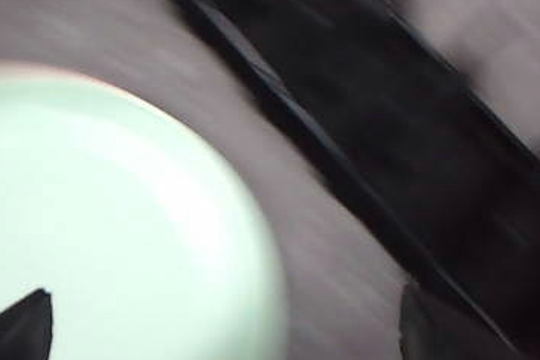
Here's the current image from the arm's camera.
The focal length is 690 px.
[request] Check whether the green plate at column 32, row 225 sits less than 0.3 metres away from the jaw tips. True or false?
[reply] True
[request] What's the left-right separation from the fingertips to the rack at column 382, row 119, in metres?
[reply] Right 0.085 metres
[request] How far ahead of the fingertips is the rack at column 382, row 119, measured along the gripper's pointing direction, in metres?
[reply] 0.251 metres
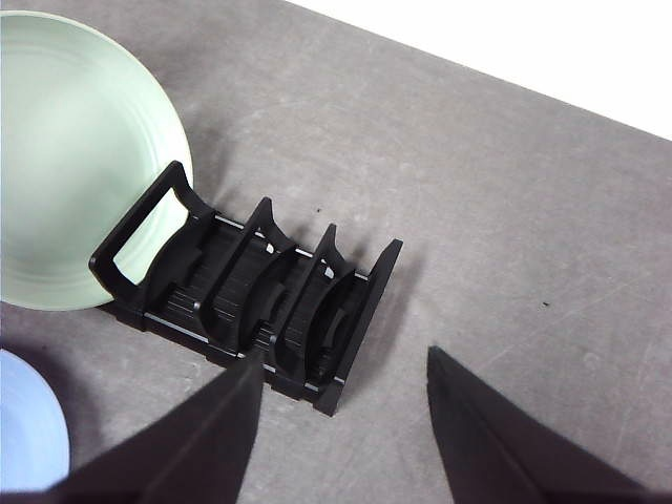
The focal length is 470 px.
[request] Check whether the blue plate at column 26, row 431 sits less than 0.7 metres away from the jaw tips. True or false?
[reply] True
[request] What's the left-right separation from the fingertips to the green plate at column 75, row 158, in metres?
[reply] Left 0.201 metres
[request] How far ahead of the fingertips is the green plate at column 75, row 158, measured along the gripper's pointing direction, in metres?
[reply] 0.252 metres
